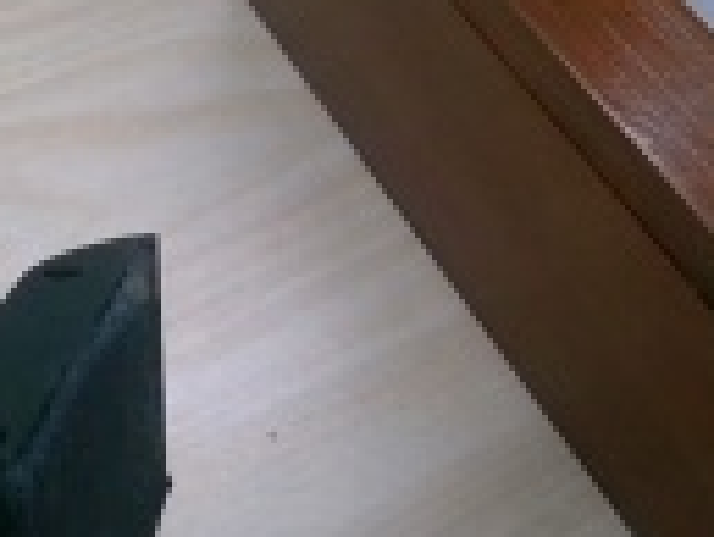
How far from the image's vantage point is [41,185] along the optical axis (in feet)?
0.688

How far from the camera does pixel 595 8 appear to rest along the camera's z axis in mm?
161

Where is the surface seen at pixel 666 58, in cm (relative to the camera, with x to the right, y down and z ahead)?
(4.1, -2.8, 15.7)

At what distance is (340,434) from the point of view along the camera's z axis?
0.614 feet

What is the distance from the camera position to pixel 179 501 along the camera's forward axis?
0.178 m

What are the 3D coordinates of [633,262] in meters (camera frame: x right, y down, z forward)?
(0.036, -0.001, 0.156)

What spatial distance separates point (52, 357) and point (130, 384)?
1.1cm

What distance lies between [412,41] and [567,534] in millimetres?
79

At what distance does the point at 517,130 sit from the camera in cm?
17.0

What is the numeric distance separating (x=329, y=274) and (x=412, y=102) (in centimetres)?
3.3

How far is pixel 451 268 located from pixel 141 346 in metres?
0.113

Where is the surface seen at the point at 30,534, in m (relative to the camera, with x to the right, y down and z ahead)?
(-0.019, 0.016, 0.071)

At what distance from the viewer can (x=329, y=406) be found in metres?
0.190

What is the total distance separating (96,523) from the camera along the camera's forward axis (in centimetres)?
8.4

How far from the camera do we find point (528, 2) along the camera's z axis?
0.161m

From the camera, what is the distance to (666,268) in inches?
5.94
